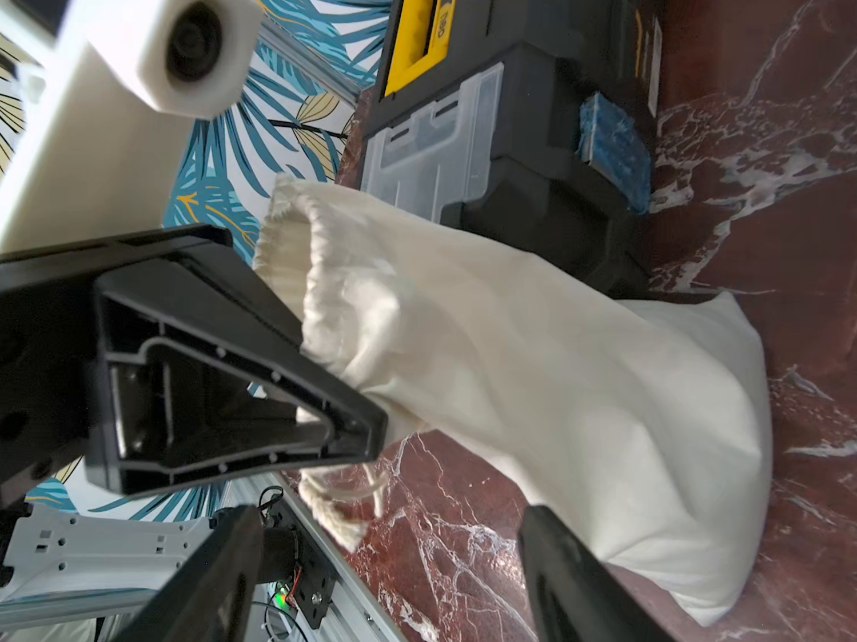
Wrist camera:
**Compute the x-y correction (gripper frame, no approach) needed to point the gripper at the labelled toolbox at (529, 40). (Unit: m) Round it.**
Shift 0.08 metres to the right and 0.12 metres up.

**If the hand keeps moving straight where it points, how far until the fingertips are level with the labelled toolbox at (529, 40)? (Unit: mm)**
It's 199 millimetres.

